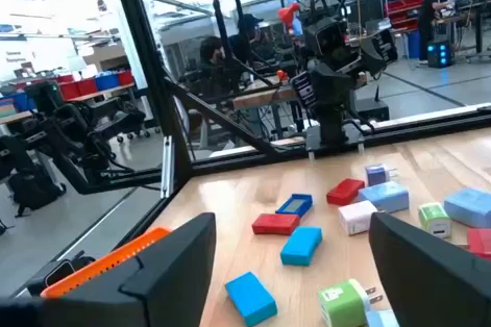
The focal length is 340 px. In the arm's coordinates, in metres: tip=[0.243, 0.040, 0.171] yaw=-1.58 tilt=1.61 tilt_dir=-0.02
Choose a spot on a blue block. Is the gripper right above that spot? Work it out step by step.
Blue block: pixel (250, 296)
Going straight down, the gripper lands: below the picture
Offset right in the picture ≈ -0.066 m
Offset up in the picture ≈ 0.194 m
Picture right, in the arm's axes = (cos(yaw), sin(yaw)) = (cos(-1.58), sin(-1.58)) = (-0.009, -1.000)
Picture up, in the arm's axes = (-sin(yaw), cos(yaw)) = (1.000, -0.009)
Move = offset right * picture right + offset up * picture up = -0.066 * (-0.009, -1.000) + 0.194 * (1.000, -0.009) = (0.195, 0.064) m
New position = tip + move = (0.243, 0.040) + (0.195, 0.064) = (0.438, 0.104) m
Distance to move = sqrt(0.195^2 + 0.064^2) = 0.205 m
Lined up (within 0.02 m)? 0.205 >= 0.02, so no
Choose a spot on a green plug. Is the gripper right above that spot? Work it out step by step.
Green plug: pixel (344, 304)
Going straight down, the gripper lands: below the picture
Offset right in the picture ≈ 0.024 m
Offset up in the picture ≈ 0.142 m
Picture right, in the arm's axes = (cos(yaw), sin(yaw)) = (cos(-1.58), sin(-1.58)) = (-0.009, -1.000)
Picture up, in the arm's axes = (-sin(yaw), cos(yaw)) = (1.000, -0.009)
Move = offset right * picture right + offset up * picture up = 0.024 * (-0.009, -1.000) + 0.142 * (1.000, -0.009) = (0.142, -0.025) m
New position = tip + move = (0.243, 0.040) + (0.142, -0.025) = (0.385, 0.015) m
Distance to move = sqrt(0.142^2 + (-0.025)^2) = 0.144 m
Lined up (within 0.02 m)? 0.144 >= 0.02, so no
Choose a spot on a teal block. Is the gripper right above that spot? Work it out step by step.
Teal block: pixel (300, 244)
Going straight down, the gripper lands: below the picture
Offset right in the picture ≈ -0.005 m
Offset up in the picture ≈ 0.272 m
Picture right, in the arm's axes = (cos(yaw), sin(yaw)) = (cos(-1.58), sin(-1.58)) = (-0.009, -1.000)
Picture up, in the arm's axes = (-sin(yaw), cos(yaw)) = (1.000, -0.009)
Move = offset right * picture right + offset up * picture up = -0.005 * (-0.009, -1.000) + 0.272 * (1.000, -0.009) = (0.272, 0.003) m
New position = tip + move = (0.243, 0.040) + (0.272, 0.003) = (0.515, 0.043) m
Distance to move = sqrt(0.272^2 + 0.003^2) = 0.272 m
Lined up (within 0.02 m)? 0.272 >= 0.02, so no
